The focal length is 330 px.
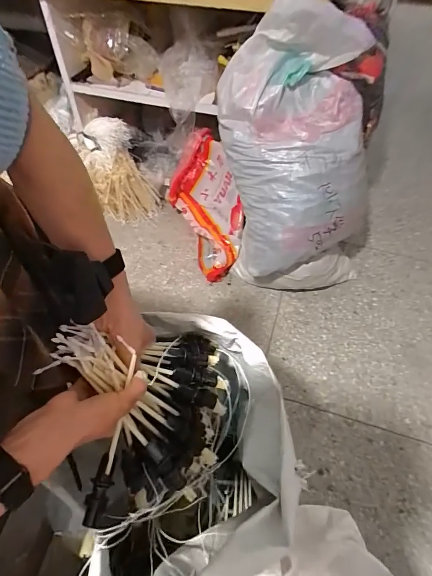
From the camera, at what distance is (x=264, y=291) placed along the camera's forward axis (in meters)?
1.236

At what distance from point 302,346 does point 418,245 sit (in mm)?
737

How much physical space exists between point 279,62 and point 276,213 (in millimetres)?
391

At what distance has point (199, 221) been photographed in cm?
136.1

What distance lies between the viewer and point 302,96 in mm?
951

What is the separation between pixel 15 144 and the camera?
0.253m

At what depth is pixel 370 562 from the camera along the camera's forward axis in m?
0.372

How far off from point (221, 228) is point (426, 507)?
102.0 cm

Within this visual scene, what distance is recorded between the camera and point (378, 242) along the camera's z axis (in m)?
1.392

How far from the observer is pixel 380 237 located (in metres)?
1.412

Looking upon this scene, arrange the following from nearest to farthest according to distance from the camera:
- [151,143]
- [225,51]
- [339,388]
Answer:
[339,388] → [225,51] → [151,143]

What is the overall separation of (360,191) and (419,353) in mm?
546

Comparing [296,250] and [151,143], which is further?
[151,143]

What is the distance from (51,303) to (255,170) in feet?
2.385

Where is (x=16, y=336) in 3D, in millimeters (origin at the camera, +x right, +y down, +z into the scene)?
(-223, 54, 372)

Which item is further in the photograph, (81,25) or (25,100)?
(81,25)

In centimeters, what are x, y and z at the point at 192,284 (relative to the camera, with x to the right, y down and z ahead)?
(-8.9, -1.3, 125.7)

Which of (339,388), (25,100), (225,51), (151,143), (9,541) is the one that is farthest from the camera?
(151,143)

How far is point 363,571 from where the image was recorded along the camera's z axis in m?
0.372

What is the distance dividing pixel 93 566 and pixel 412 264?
1395 mm

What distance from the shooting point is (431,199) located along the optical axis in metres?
1.623

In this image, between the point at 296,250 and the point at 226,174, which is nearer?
the point at 296,250

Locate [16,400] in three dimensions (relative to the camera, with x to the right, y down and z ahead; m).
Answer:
(-0.229, 0.130, 0.381)
